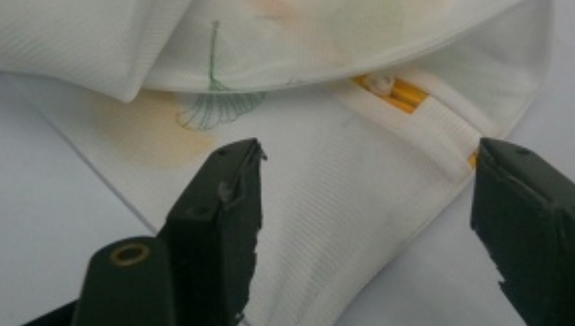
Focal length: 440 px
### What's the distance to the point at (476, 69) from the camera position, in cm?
Maybe 17.0 centimeters.

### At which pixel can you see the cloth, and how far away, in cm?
(349, 169), 15.6 centimeters

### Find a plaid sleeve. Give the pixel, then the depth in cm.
I don't see a plaid sleeve.

